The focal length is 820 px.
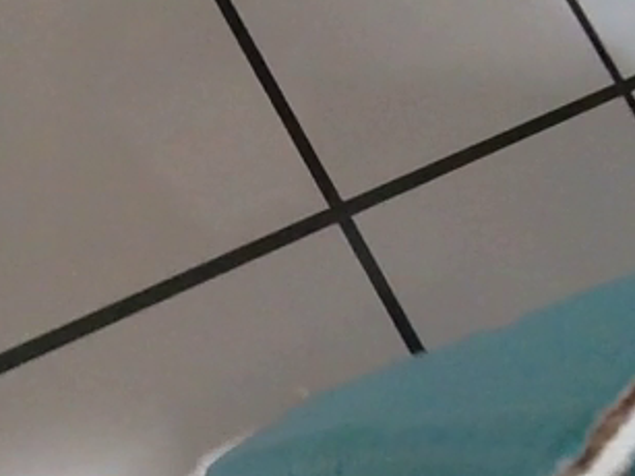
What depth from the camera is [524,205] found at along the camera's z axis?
21.4cm

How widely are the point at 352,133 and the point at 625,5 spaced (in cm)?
10.5

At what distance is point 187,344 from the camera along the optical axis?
0.569ft

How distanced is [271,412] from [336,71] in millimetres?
88

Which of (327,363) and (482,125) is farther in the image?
(482,125)

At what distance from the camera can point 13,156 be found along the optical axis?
0.578 ft

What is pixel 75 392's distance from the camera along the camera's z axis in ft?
0.534

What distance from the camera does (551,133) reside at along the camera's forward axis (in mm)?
225

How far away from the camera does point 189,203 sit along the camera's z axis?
0.185m

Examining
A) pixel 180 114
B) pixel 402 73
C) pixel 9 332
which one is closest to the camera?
pixel 9 332

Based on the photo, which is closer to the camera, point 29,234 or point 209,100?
point 29,234

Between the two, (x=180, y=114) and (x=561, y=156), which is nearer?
(x=180, y=114)

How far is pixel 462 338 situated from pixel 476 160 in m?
0.048

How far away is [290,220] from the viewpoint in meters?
0.192

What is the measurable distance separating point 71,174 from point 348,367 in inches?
2.91

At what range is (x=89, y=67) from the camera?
18.9cm

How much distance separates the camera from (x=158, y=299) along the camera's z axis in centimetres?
17.5

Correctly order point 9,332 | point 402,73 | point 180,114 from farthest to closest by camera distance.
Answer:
point 402,73 → point 180,114 → point 9,332

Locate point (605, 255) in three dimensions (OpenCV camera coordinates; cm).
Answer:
(7.6, 0.5, 21.7)

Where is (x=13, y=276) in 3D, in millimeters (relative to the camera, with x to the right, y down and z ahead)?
(-62, 8, 167)

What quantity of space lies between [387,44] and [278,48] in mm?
30

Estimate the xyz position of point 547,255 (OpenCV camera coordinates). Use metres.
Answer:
(0.059, 0.005, 0.211)

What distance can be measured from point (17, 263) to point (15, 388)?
0.026m
